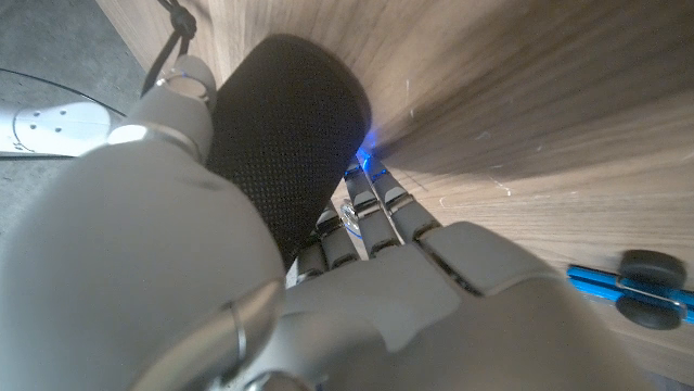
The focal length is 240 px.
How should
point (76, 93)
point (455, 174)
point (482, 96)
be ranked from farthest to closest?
point (76, 93)
point (455, 174)
point (482, 96)

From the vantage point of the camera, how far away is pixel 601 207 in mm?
119

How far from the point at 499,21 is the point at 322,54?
0.243 ft

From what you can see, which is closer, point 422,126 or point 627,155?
point 627,155

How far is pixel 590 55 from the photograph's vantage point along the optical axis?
0.071m

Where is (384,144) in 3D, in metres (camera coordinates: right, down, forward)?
(0.029, -0.035, 0.164)

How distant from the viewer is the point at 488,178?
14.1 centimetres

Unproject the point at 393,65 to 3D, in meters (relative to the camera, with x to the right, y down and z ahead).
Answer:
(0.022, -0.054, 0.106)

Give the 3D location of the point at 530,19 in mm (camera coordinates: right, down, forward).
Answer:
(54, -48, 70)

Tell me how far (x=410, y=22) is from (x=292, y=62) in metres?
0.055

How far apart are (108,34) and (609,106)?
1.161 metres

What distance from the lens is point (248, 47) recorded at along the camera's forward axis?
0.144 metres

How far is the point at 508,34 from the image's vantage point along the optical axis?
0.248ft

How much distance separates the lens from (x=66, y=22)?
2.370 ft

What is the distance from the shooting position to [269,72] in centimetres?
10.9

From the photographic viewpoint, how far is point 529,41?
0.075 metres

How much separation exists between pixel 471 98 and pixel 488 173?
52mm

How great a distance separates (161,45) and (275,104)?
172mm

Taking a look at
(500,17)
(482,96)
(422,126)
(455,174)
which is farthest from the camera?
(455,174)

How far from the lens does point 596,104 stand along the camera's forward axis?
0.081m

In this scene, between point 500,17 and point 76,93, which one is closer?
point 500,17

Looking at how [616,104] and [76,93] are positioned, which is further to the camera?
[76,93]

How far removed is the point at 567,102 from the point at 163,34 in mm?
247
